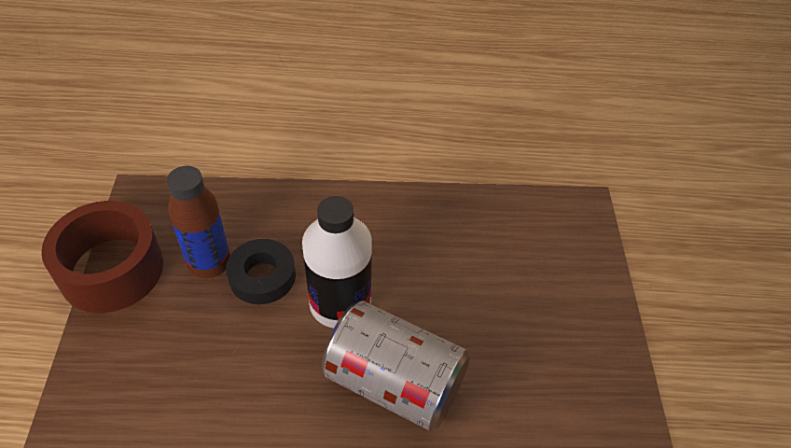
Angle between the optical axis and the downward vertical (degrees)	39
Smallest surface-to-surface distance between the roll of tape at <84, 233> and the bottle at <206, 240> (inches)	0.9
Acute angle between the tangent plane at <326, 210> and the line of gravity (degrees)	90
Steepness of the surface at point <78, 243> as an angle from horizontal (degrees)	90
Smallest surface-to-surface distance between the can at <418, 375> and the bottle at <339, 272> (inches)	0.3
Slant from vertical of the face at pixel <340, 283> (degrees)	0
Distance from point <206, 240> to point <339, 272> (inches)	5.7
